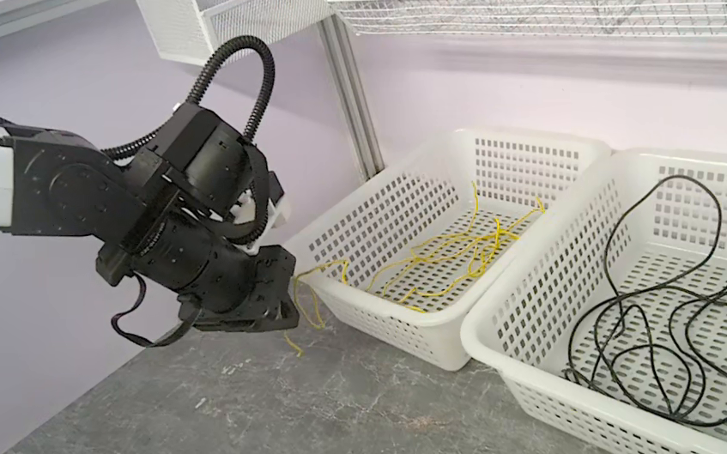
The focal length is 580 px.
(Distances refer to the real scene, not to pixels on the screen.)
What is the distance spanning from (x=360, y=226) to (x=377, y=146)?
34.6cm

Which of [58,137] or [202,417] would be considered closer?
[58,137]

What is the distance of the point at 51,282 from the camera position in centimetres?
78.7

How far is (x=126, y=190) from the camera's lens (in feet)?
1.434

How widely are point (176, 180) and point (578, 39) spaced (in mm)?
491

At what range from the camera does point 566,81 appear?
2.354 ft

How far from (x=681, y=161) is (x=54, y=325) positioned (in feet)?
2.583

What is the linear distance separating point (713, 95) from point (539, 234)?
250 mm

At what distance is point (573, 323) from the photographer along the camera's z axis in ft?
1.873

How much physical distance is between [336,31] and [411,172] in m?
0.311

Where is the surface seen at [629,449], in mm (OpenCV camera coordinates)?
(209, 163, 417)

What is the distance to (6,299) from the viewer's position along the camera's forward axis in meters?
0.757

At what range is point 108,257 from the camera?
0.456 metres

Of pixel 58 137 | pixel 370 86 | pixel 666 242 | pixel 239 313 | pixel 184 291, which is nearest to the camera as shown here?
pixel 58 137

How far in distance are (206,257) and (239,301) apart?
0.056 meters

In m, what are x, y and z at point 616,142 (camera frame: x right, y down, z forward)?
(0.323, -0.100, 0.700)

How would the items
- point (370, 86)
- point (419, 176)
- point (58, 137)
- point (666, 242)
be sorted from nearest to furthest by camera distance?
point (58, 137)
point (666, 242)
point (419, 176)
point (370, 86)

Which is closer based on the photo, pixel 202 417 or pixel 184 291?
pixel 184 291

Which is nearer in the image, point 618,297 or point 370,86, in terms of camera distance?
point 618,297

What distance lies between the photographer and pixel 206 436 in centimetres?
63.0

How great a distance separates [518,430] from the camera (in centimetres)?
50.3

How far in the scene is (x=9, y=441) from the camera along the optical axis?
784 millimetres

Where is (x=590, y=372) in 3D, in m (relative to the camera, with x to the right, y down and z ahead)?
(0.220, 0.130, 0.522)
